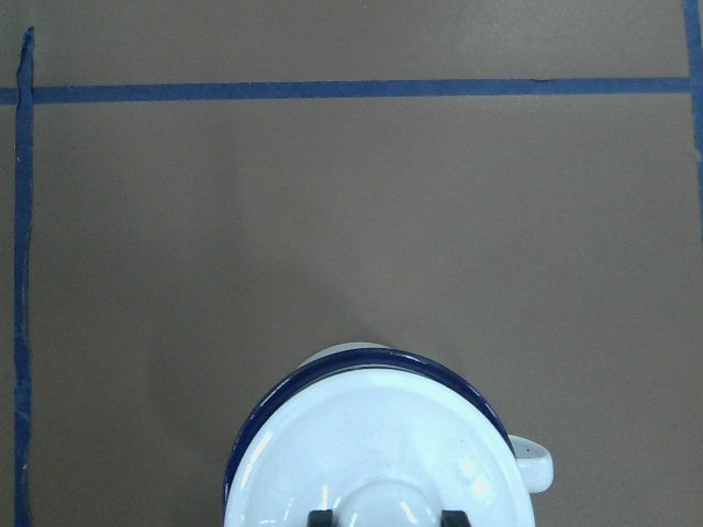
What's the distance from my viewpoint to point (494,445)?
[1] 18.7 cm
[2] 9.9 cm
=> 1
What's the depth to point (473,251)?
[1] 50.6 cm
[2] 17.8 cm
[3] 85.4 cm
[4] 30.0 cm
=> 4
Measure how far point (590,306) and point (246,135) are from each other.
[1] 22.6 cm
[2] 48.5 cm
=> 1
